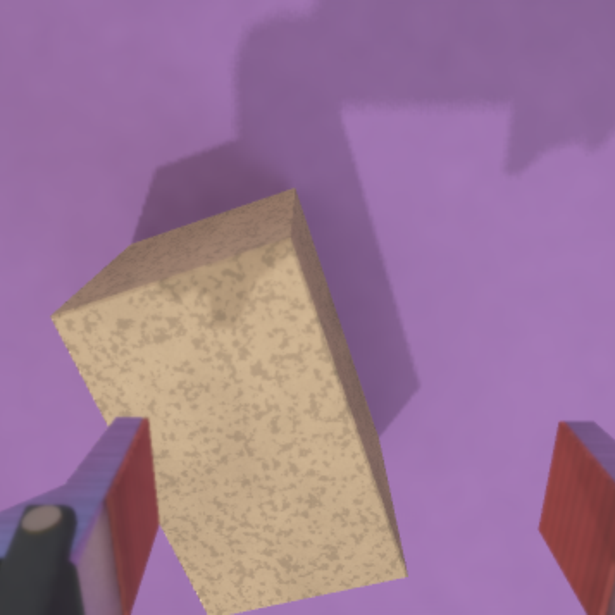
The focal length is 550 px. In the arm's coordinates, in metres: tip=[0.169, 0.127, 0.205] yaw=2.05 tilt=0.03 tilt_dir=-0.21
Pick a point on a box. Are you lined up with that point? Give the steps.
Box: pixel (242, 407)
Where the gripper would land: (325, 269)
Offset right in the picture ≈ -0.025 m
Offset up in the picture ≈ -0.016 m
Picture right, in the arm's axes = (cos(yaw), sin(yaw)) = (cos(2.05), sin(2.05)) = (-0.461, 0.887)
Picture up, in the arm's axes = (-sin(yaw), cos(yaw)) = (-0.887, -0.461)
Move = offset right × picture right + offset up × picture up = -0.025 × (-0.461, 0.887) + (-0.016) × (-0.887, -0.461) = (0.026, -0.015) m
Target = tip + move = (0.169, 0.127) + (0.026, -0.015) = (0.195, 0.112) m
Length of the move = √(0.026² + (-0.015)²) = 0.030 m
Lined up (within 0.02 m)? 0.030 ≥ 0.02, so no
